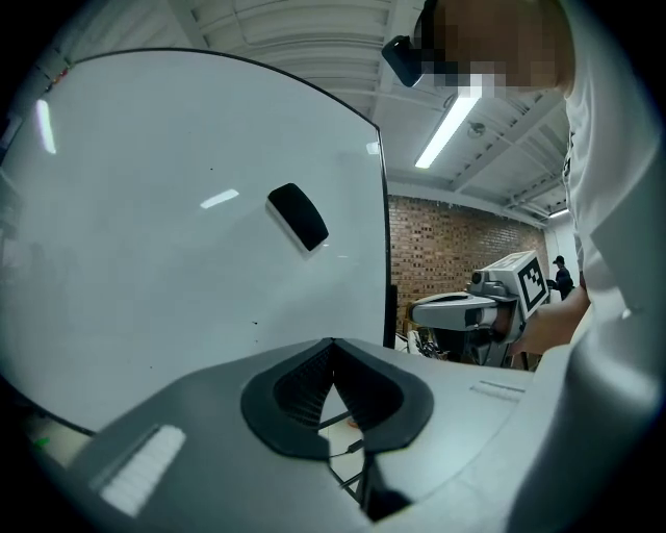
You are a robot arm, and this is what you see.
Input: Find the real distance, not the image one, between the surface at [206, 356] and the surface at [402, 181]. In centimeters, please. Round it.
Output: 288 centimetres
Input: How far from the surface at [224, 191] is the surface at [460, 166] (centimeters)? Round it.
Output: 302 centimetres
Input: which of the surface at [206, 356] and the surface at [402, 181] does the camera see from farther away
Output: the surface at [402, 181]
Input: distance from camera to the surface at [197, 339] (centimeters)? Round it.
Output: 17 centimetres
